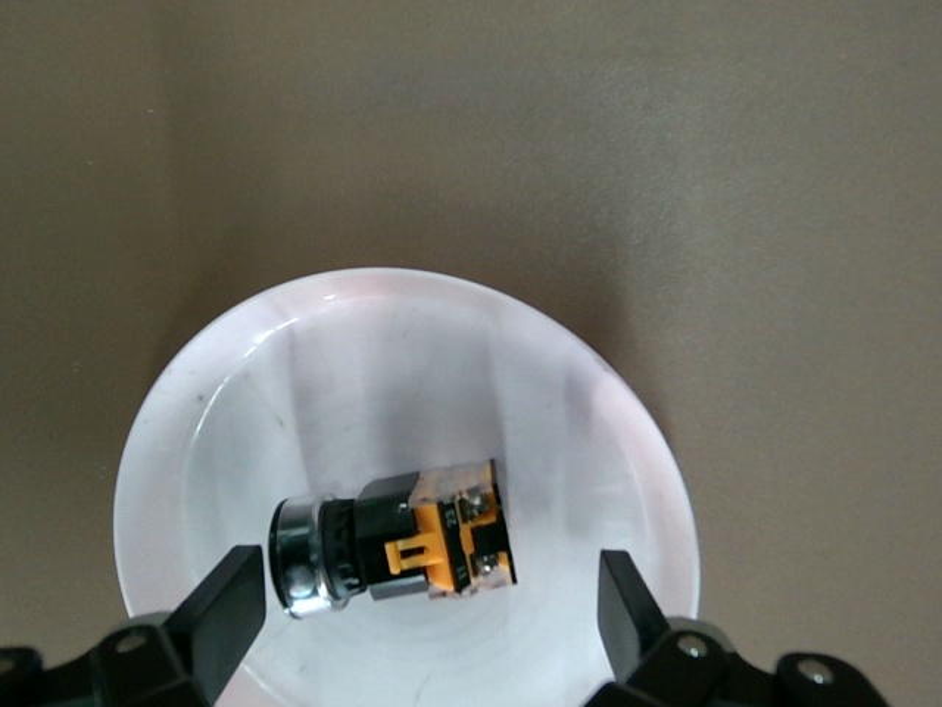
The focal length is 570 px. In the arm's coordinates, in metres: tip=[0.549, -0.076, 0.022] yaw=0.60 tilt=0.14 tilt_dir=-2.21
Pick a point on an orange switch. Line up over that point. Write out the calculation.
Orange switch: pixel (398, 545)
Spot straight below the gripper: (437, 563)
Error right in the image ≈ -0.008 m
Error up in the image ≈ 0.011 m
Image right, in the arm's axes = (cos(yaw), sin(yaw)) = (cos(0.60), sin(0.60)) = (0.825, 0.565)
Image up, in the arm's axes = (-sin(yaw), cos(yaw)) = (-0.565, 0.825)
Move = error right × image right + error up × image up = -0.008 × (0.825, 0.565) + 0.011 × (-0.565, 0.825) = (-0.013, 0.005) m
Target = tip + move = (0.549, -0.076) + (-0.013, 0.005) = (0.536, -0.071) m
Length of the move = √((-0.013)² + 0.005²) = 0.014 m
Lined up before moving (within 0.02 m)? 0.014 < 0.02, so yes
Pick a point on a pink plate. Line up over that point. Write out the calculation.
Pink plate: pixel (237, 411)
Spot straight below the gripper: (437, 563)
Error right in the image ≈ -0.070 m
Error up in the image ≈ 0.037 m
Image right, in the arm's axes = (cos(yaw), sin(yaw)) = (cos(0.60), sin(0.60)) = (0.825, 0.565)
Image up, in the arm's axes = (-sin(yaw), cos(yaw)) = (-0.565, 0.825)
Move = error right × image right + error up × image up = -0.070 × (0.825, 0.565) + 0.037 × (-0.565, 0.825) = (-0.079, -0.009) m
Target = tip + move = (0.549, -0.076) + (-0.079, -0.009) = (0.470, -0.085) m
Length of the move = √((-0.079)² + (-0.009)²) = 0.080 m
Lined up before moving (within 0.02 m)? 0.080 ≥ 0.02, so no
